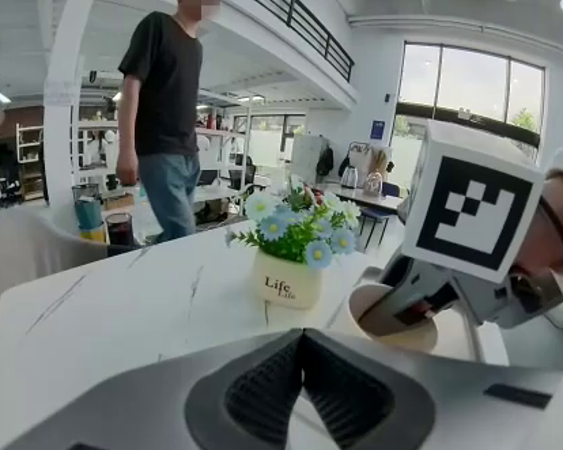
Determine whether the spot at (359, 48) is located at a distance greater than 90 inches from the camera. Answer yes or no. Yes.
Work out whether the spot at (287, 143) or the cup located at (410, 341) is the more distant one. I think the spot at (287, 143).
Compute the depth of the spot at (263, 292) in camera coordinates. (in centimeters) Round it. 31 centimeters.
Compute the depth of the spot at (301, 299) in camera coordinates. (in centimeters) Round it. That's 29 centimeters.
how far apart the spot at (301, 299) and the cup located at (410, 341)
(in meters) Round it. 0.17 meters or so.
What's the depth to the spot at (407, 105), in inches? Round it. About 154 inches.
